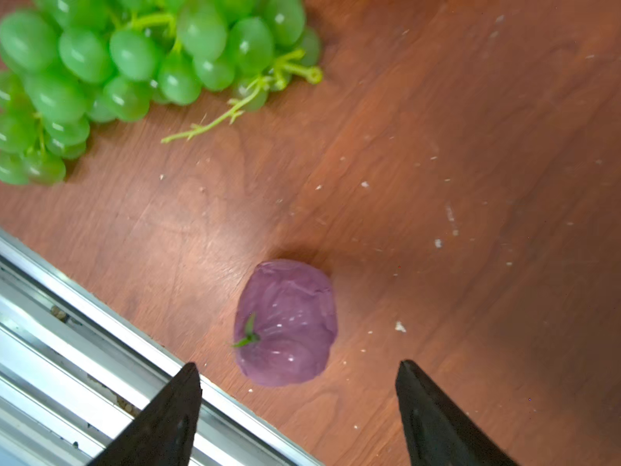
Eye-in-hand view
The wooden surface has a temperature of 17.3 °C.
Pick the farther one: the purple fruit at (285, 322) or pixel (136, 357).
pixel (136, 357)

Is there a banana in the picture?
No, there isn't.

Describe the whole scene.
A reddish-brown wood-look surface with many small chips and scratches fills most of the view. Green grapes sit at the upper left, and a round purple object with a green stem lies below them. Silvery metal rails run along the lower left, and two dark gripper fingers reach in from the bottom.

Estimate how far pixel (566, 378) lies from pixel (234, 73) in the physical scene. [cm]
26.5

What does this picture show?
A round purple object with a small green stem and a bunch of green grapes rest on a worn reddish-brown wooden surface, with dark gripper fingers at the bottom edge.

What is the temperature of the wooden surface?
17.3 °C

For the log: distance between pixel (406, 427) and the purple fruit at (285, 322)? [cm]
5.7

